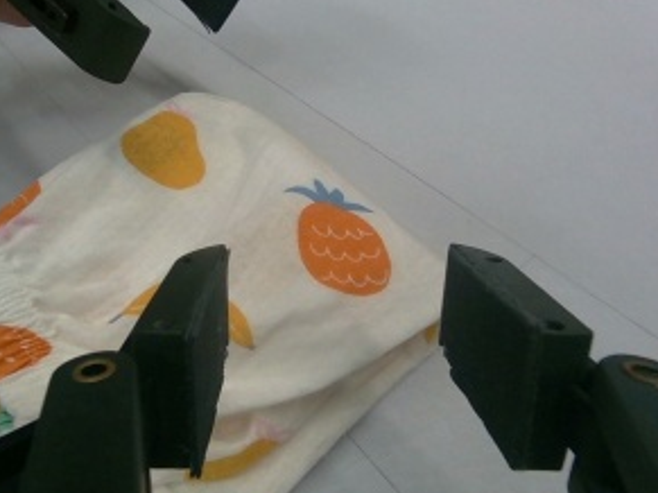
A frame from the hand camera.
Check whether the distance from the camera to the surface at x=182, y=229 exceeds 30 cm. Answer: no
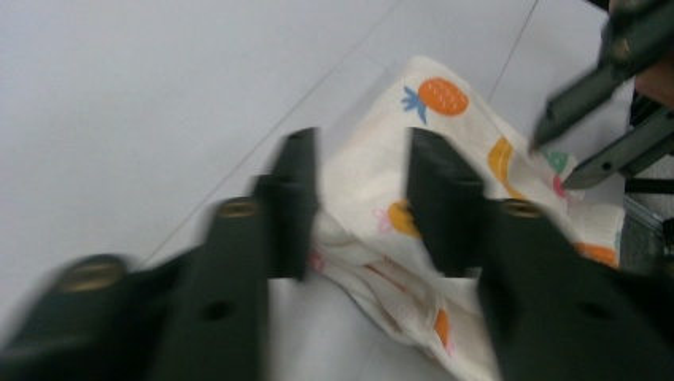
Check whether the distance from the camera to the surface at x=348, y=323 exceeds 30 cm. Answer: no
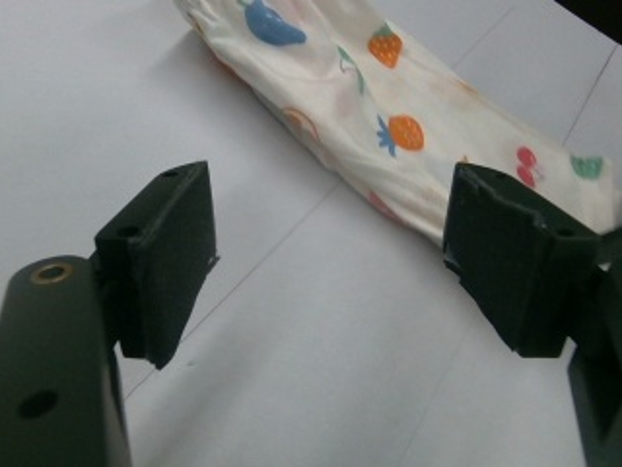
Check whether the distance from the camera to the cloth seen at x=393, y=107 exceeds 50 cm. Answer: no
